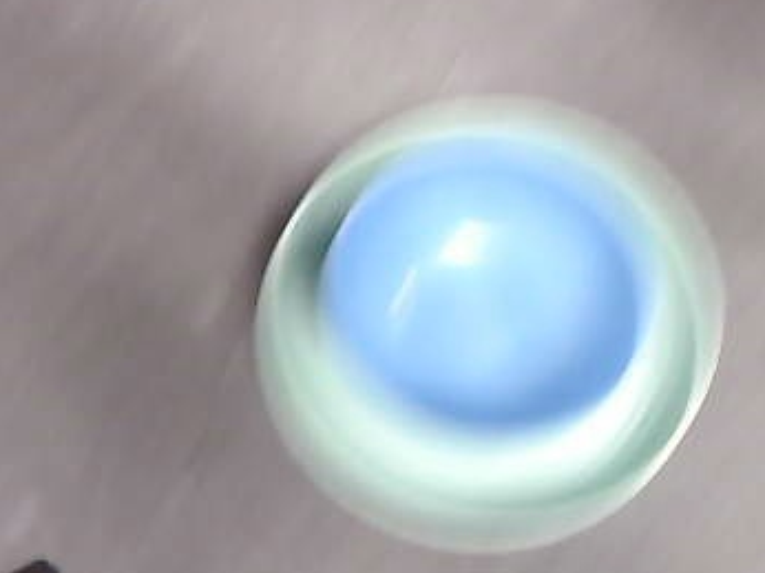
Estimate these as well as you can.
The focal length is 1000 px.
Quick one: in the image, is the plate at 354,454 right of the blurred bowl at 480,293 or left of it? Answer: Left
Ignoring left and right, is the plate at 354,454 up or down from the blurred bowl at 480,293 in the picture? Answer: Down
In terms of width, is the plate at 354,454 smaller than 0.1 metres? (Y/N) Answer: N
